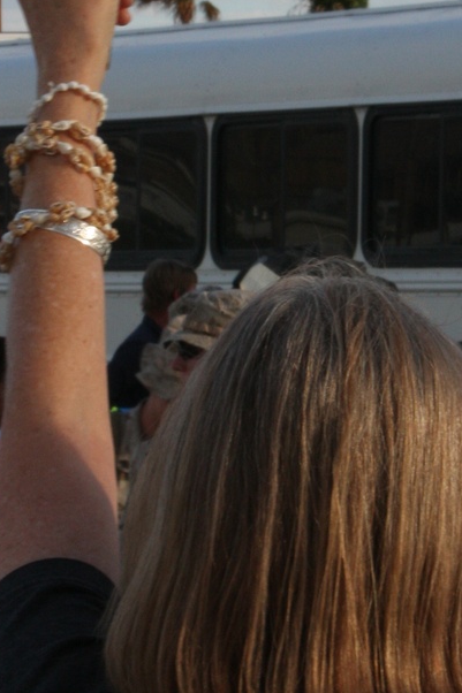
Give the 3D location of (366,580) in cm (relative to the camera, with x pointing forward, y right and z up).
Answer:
(155, 10, -18)

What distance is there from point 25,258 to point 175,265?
26.3ft

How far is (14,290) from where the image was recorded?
196cm

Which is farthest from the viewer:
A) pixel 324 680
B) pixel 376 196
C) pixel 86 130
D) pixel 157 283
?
pixel 376 196

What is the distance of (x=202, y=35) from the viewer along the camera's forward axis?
563 inches

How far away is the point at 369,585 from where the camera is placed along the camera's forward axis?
155 centimetres

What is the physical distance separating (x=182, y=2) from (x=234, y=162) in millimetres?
33530

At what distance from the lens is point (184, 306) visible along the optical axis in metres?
6.56

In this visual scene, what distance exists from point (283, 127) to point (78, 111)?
1143cm

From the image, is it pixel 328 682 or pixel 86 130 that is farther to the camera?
pixel 86 130

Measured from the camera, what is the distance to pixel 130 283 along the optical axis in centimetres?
1414

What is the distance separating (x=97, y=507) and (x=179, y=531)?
24 centimetres

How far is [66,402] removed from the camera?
1.87m

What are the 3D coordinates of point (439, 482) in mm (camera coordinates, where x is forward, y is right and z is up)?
(1569, 159, -104)

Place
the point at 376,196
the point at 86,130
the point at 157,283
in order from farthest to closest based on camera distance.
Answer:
1. the point at 376,196
2. the point at 157,283
3. the point at 86,130

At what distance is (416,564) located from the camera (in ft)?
5.10

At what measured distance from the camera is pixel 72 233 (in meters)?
1.94

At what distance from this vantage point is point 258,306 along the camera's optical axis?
166 centimetres

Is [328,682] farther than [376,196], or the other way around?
[376,196]

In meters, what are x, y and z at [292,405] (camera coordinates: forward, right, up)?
(1.57, 0.05, -0.05)

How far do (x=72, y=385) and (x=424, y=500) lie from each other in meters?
0.44

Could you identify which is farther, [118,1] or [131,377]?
[131,377]

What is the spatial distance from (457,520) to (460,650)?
98mm
